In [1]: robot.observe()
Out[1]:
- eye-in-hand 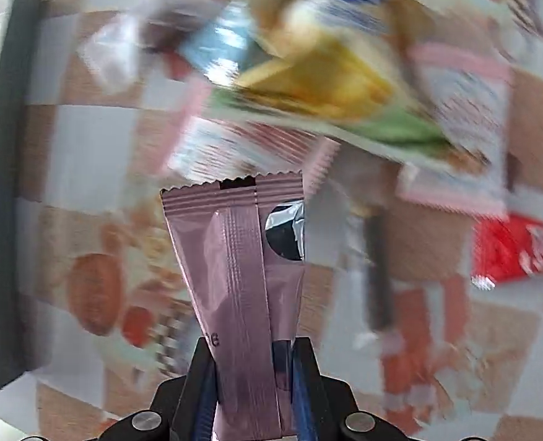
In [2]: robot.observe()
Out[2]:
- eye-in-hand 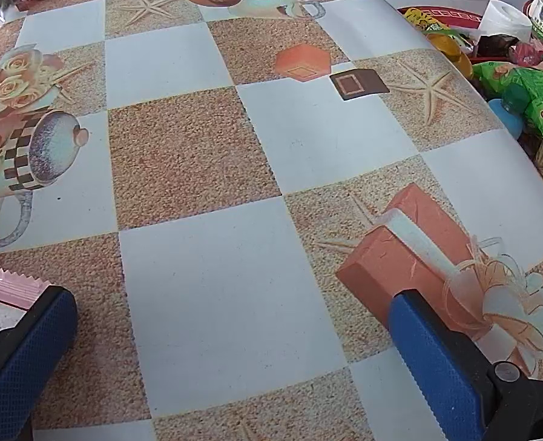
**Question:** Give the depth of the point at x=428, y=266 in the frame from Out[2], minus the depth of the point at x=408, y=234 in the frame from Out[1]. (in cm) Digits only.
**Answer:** -11.4

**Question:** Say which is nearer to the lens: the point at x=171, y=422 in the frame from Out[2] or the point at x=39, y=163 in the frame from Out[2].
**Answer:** point at x=171, y=422 in the frame from Out[2]

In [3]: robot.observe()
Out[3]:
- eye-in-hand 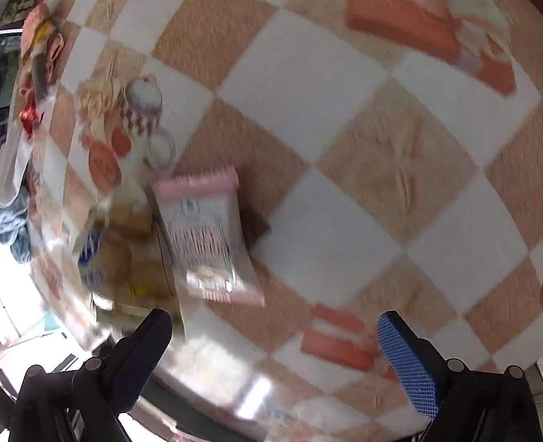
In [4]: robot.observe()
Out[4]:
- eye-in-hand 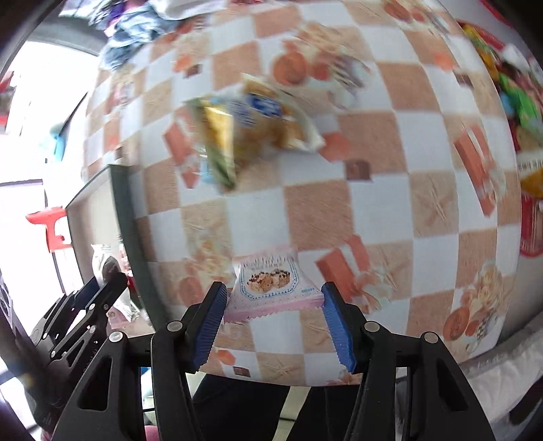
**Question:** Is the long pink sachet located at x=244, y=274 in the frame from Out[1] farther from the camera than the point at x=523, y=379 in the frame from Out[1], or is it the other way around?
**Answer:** point at x=523, y=379 in the frame from Out[1]

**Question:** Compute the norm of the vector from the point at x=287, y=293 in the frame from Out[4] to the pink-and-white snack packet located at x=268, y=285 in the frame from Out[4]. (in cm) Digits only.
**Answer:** 1.4

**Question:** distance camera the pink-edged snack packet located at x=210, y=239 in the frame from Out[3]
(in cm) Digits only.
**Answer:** 12.6

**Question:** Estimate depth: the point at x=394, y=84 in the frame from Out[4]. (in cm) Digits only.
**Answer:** 15.9

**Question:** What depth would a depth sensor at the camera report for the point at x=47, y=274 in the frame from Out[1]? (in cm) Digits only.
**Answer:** 28.7

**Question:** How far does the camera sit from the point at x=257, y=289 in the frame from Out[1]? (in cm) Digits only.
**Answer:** 9.9

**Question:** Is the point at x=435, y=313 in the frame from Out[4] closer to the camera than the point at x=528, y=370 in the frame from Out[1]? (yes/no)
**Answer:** Yes.

